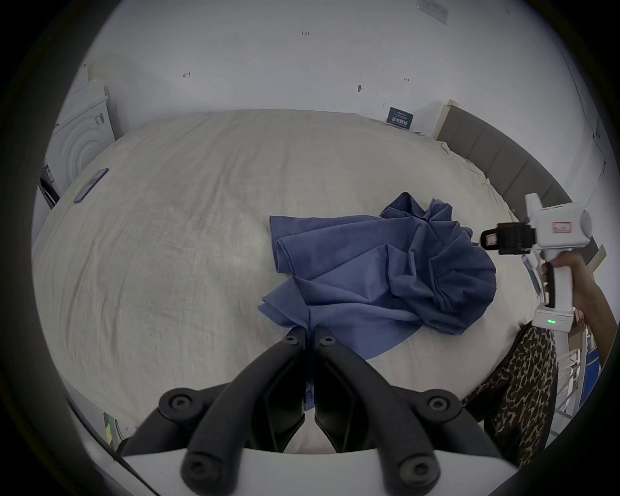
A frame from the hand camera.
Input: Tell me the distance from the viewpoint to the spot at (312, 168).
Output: about 36.6 centimetres
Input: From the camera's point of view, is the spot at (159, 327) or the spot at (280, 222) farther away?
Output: the spot at (280, 222)
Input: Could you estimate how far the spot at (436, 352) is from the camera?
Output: about 17.6 centimetres
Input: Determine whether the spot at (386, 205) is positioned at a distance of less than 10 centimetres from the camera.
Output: no
